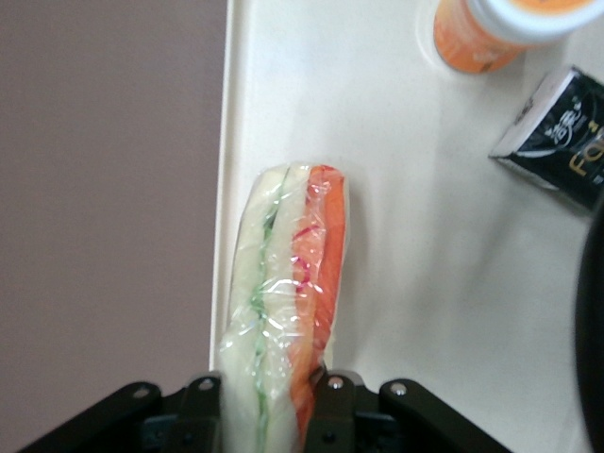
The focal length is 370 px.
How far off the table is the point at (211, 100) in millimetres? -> ~0 mm
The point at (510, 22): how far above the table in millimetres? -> ~84 mm
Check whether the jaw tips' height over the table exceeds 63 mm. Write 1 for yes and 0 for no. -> 1
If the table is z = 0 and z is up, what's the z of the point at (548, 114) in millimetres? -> ~32 mm
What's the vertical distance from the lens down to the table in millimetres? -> ~232 mm
